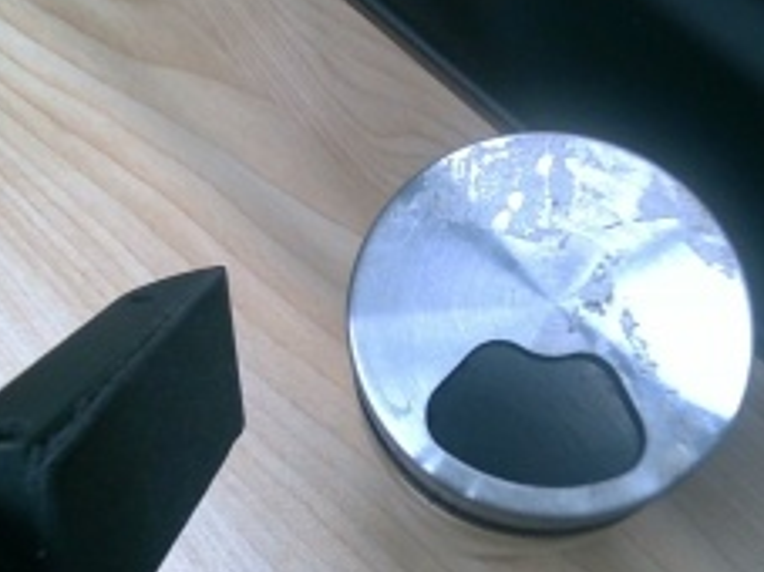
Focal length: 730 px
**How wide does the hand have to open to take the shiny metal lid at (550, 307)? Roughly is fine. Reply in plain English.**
A gripper closing on the shiny metal lid at (550, 307) needs an opening of about 6 centimeters.

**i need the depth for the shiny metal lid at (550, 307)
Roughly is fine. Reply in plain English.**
The distance from the camera to the shiny metal lid at (550, 307) comes out to 12 centimeters.

